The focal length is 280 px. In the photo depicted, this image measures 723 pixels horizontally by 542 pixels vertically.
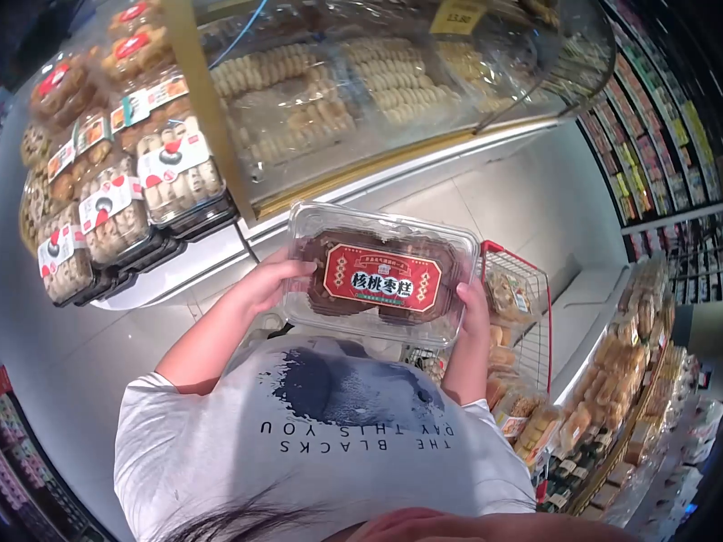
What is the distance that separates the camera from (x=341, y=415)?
0.771ft

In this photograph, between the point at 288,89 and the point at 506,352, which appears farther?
the point at 506,352

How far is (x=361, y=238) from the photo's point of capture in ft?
1.127

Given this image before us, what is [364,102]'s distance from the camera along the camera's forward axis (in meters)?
0.643

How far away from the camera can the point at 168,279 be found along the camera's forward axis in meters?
0.591

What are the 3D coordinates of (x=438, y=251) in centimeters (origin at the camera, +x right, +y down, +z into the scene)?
(9.7, -2.5, 34.1)

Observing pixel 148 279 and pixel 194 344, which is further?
pixel 148 279

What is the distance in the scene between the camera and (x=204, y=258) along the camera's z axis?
0.620 metres

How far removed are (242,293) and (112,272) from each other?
1.344 ft

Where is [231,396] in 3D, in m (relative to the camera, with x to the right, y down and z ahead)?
(-0.121, 0.120, 0.223)

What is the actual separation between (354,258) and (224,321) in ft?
0.589

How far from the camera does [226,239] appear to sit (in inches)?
24.75

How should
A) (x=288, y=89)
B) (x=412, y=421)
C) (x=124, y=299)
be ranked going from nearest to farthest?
(x=412, y=421) < (x=124, y=299) < (x=288, y=89)

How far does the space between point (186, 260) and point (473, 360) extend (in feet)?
2.206

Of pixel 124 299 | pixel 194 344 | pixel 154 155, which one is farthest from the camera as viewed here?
pixel 124 299

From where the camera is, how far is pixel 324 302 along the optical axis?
0.348 m

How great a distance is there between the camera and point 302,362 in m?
0.282

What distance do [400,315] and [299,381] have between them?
0.516 ft

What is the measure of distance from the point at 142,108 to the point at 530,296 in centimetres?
129.8

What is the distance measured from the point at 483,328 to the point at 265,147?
57.9 cm

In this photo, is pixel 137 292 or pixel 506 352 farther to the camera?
pixel 506 352

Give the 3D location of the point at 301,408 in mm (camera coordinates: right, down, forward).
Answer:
(-54, 126, 228)

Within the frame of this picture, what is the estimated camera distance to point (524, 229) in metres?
1.702
